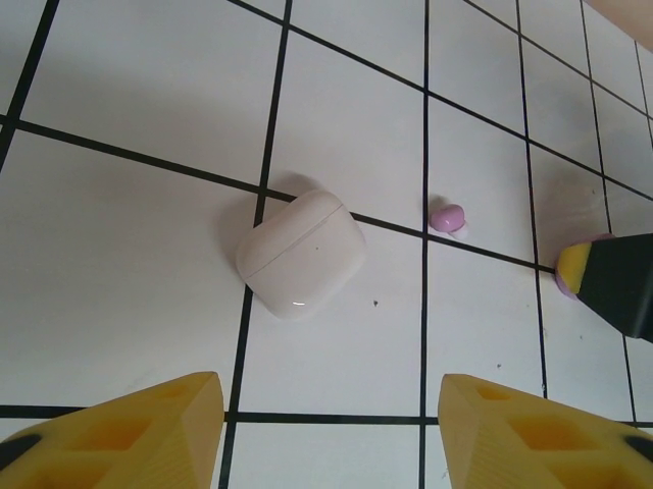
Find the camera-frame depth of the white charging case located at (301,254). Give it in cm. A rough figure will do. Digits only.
17

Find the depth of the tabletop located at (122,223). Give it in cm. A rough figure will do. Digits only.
16

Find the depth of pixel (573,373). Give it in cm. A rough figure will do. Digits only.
27

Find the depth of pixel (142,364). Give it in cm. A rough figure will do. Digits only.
15

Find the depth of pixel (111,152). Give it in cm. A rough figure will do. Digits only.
16

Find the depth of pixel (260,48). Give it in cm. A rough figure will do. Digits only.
21

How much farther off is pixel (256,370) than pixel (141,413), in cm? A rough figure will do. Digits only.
10

